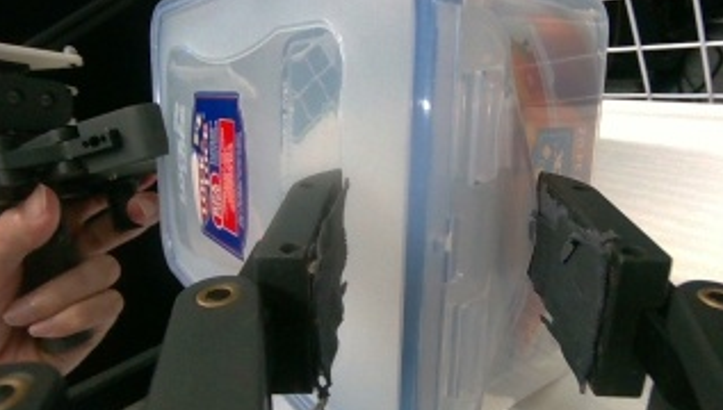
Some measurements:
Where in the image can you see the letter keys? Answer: This photo doesn't show any letter keys.
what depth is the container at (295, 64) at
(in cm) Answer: 15.2 cm
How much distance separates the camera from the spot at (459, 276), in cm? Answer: 9.8 cm
